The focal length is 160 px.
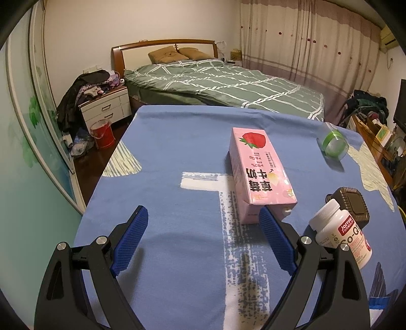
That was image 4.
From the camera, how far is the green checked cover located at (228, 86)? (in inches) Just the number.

43.7

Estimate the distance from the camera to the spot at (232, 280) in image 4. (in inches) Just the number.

4.2

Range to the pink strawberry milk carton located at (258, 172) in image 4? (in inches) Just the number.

5.7

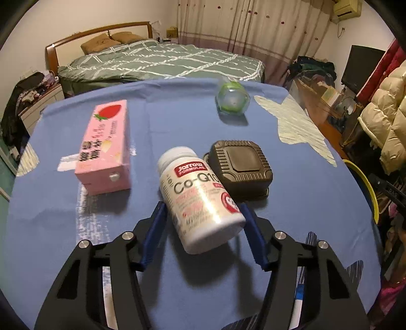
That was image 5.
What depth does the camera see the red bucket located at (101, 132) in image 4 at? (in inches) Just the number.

51.1

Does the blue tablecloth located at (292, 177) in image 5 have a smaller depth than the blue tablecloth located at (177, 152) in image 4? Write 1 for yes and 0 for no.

1

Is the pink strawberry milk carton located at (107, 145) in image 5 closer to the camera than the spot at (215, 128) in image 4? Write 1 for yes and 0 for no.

1

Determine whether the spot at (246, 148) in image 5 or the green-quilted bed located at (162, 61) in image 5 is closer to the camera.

spot at (246, 148) in image 5

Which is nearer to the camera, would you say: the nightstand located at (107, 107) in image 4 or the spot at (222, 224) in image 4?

spot at (222, 224) in image 4

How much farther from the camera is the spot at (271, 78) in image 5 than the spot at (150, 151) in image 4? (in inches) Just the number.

82.1

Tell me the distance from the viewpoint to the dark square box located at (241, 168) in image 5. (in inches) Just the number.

5.7

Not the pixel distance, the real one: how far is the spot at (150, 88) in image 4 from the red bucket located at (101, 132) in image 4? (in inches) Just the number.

25.5

